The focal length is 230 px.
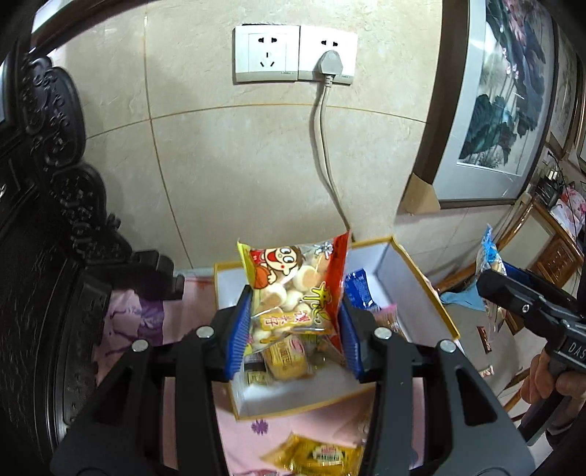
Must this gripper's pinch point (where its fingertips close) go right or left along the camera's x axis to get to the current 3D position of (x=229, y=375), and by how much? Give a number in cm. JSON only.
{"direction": "left", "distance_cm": 2.2}

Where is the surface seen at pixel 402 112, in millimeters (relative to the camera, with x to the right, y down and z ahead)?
(194, -214, 322)

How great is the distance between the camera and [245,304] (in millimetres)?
100

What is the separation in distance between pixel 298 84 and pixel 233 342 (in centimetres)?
32.0

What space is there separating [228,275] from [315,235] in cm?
21.2

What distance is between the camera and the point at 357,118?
321mm

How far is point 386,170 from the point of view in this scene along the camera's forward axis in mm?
404

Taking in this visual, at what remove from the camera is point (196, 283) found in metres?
0.44

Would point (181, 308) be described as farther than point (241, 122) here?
Yes

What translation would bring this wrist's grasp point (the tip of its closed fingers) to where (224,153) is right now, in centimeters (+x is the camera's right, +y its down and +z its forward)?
(-10.5, -15.7, 19.0)

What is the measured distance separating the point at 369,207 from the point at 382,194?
0.04 m

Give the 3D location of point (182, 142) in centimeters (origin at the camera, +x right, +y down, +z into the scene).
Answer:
(-16.5, -13.7, 29.0)

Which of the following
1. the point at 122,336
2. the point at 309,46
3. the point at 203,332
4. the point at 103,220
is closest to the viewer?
the point at 203,332

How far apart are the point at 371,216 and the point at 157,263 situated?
0.44 m

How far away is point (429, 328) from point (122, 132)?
23.24 inches

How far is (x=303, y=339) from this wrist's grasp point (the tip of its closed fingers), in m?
0.24

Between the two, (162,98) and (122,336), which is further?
(122,336)

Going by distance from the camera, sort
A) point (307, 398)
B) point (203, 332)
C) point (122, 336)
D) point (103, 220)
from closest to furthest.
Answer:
point (203, 332) → point (103, 220) → point (307, 398) → point (122, 336)

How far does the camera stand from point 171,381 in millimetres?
278

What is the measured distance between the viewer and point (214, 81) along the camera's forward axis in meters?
0.24

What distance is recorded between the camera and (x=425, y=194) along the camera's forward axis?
39.8 centimetres

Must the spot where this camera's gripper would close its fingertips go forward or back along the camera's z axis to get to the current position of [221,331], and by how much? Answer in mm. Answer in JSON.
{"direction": "back", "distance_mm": 49}

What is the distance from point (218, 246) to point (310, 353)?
27.3 centimetres

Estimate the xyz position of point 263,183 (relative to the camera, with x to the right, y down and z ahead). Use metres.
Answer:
(-0.049, -0.083, 0.372)

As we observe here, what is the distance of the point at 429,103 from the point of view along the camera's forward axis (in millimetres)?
314

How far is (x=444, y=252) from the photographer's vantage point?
689 millimetres

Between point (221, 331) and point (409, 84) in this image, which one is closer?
point (221, 331)
